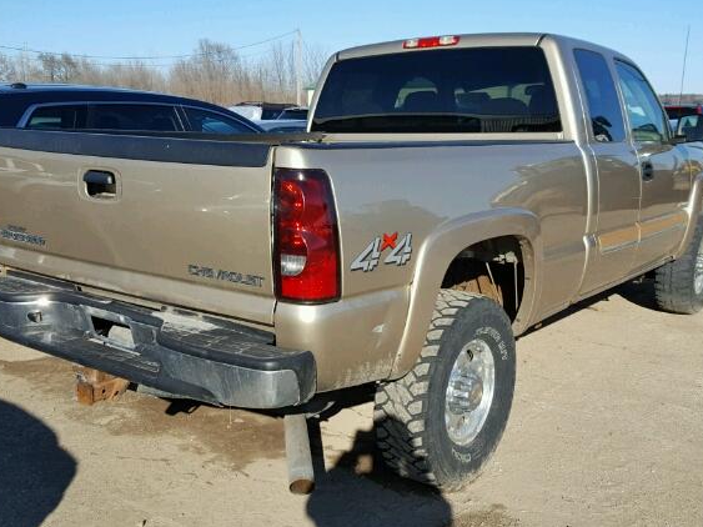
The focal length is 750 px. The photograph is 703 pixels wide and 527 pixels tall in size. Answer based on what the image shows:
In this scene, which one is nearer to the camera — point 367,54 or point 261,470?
point 261,470

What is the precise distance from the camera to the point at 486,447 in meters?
3.57

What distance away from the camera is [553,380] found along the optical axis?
490cm

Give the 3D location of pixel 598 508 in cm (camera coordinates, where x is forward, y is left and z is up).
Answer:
(329, -108, -107)

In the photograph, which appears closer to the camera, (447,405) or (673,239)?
(447,405)

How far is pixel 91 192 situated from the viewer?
3164 mm

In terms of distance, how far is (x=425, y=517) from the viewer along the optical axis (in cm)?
319

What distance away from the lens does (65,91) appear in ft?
18.1

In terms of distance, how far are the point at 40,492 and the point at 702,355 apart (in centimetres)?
451

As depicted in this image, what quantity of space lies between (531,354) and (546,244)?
1834 mm

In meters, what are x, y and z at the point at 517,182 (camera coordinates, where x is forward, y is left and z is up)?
(3.49, -0.77, 0.37)

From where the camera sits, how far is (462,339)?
325 cm

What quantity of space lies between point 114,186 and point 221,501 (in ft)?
4.70

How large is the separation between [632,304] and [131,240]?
5.28 meters

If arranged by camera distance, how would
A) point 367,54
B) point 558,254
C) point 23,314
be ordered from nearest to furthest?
point 23,314 < point 558,254 < point 367,54

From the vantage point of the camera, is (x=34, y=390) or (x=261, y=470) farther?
(x=34, y=390)

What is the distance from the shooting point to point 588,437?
402 centimetres

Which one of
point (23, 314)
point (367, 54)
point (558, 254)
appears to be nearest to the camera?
point (23, 314)

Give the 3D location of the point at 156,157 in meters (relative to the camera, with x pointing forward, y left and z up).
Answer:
(2.87, 0.74, 0.40)

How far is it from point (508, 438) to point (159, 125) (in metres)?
3.88

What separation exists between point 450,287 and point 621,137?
5.31ft

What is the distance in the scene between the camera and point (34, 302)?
10.7 ft

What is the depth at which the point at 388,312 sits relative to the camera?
2.83 meters
